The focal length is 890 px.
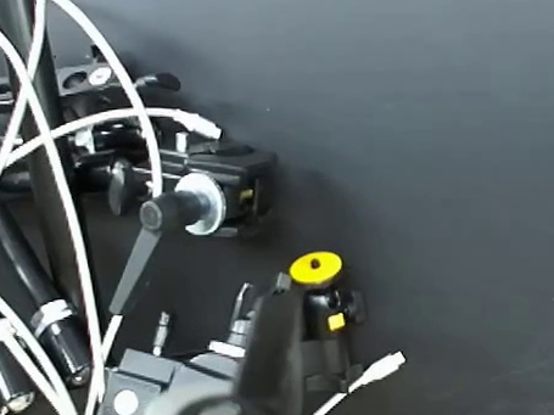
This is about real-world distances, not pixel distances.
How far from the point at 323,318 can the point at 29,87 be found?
24.3 centimetres

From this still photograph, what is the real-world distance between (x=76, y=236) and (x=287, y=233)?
14.0cm

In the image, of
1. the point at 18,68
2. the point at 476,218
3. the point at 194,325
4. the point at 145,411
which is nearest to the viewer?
the point at 145,411

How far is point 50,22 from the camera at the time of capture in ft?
2.167

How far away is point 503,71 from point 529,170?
0.065 metres

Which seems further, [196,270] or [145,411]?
[196,270]

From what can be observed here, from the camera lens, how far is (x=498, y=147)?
1.833 ft

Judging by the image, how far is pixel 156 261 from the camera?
65.3 cm

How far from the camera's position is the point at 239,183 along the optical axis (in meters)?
0.541

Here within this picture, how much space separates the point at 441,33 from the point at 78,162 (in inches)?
10.17

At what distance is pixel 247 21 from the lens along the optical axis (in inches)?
23.77

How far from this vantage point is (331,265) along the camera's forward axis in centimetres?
57.8

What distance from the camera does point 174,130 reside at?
2.008ft

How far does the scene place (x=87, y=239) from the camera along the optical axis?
2.077 ft

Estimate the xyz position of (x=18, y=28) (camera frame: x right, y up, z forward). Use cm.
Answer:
(-17.7, 12.4, 64.8)

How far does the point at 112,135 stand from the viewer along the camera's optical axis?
615mm

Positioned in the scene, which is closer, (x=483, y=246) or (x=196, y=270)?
(x=483, y=246)

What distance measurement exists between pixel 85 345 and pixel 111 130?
0.142 meters

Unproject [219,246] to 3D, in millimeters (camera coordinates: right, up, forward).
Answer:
(-40, -28, 644)

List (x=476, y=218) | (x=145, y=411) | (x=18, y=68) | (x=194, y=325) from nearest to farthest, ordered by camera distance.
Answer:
1. (x=145, y=411)
2. (x=476, y=218)
3. (x=18, y=68)
4. (x=194, y=325)

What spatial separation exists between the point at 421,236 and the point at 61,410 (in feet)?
0.830

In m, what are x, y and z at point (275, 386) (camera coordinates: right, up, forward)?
(0.000, -0.025, 0.127)

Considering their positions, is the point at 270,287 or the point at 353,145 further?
the point at 270,287
